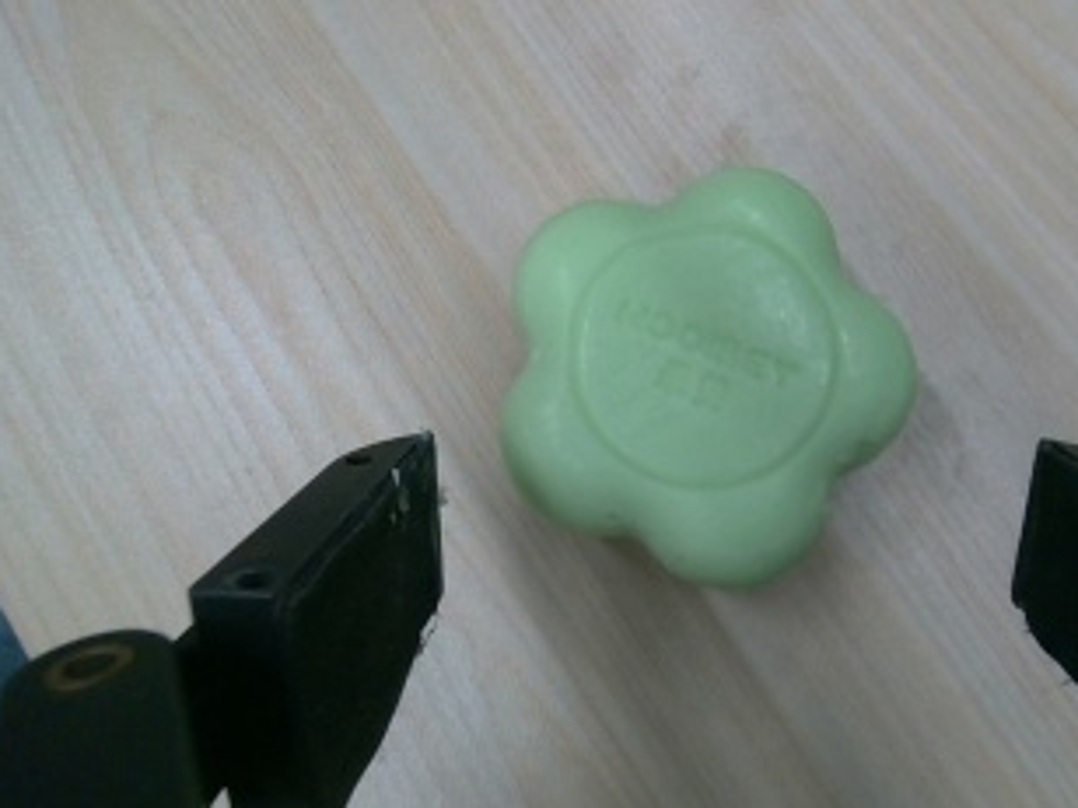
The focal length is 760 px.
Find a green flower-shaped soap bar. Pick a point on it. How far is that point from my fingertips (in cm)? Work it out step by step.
Where the fingertips would meet: pixel (713, 463), depth ≈ 11.2 cm
Green flower-shaped soap bar: pixel (719, 383), depth ≈ 10.9 cm
Ahead = object depth − fingertip depth = 10.9 − 11.2 = -0.3 cm
Right of the fingertips ≈ 0.1 cm
Down from the fingertips ≈ -1.2 cm
Distance = √(ahead² + right² + down²) = √((-0.3)² + 0.1² + (-1.2)²) = 1.2 cm
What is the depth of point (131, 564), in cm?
13.8
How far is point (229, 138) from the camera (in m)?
0.148
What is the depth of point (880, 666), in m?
0.139
